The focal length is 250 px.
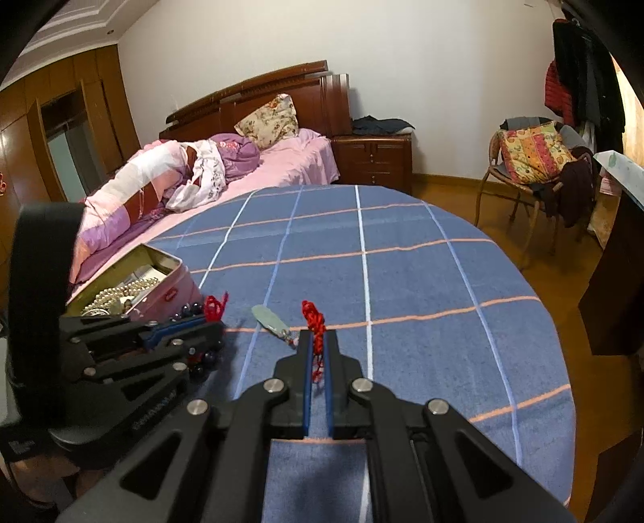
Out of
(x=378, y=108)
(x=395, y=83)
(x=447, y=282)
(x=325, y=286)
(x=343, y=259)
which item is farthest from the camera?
(x=378, y=108)

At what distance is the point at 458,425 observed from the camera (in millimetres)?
54

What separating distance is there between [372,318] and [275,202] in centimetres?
26.4

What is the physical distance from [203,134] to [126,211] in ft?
4.901

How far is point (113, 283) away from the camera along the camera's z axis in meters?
0.263

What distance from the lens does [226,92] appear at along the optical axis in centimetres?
158.6

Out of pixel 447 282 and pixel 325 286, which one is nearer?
pixel 447 282

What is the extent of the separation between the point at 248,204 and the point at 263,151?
1.315m

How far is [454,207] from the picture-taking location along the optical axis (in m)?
1.441

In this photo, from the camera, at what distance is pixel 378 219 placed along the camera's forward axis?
29.0 centimetres

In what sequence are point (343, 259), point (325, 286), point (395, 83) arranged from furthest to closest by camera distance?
point (395, 83), point (343, 259), point (325, 286)

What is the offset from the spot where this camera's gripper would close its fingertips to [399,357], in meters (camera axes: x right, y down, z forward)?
(0.058, 0.020, 0.027)

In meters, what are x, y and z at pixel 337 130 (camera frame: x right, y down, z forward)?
(0.163, -1.004, 1.501)

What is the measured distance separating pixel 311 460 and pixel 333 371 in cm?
7.8

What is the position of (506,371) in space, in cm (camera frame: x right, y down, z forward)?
(12.8, 6.4, 11.7)

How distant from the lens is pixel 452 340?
0.153m

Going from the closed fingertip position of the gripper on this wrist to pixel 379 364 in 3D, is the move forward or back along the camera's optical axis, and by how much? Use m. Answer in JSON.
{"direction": "forward", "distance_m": 0.027}

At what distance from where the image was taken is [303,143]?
142.0cm

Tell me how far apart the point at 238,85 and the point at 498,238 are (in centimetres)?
220.4

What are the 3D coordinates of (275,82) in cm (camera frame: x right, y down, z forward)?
(-30.0, -148.3, 146.1)

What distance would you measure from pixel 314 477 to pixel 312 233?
0.819 feet

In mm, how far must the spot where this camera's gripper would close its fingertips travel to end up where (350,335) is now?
58

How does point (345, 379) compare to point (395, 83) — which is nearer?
point (345, 379)

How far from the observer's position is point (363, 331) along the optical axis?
0.592 feet

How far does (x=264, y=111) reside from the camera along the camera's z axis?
1454 mm

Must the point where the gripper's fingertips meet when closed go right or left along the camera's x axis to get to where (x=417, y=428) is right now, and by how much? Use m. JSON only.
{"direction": "right", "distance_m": 0.031}

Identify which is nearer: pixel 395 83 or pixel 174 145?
pixel 174 145
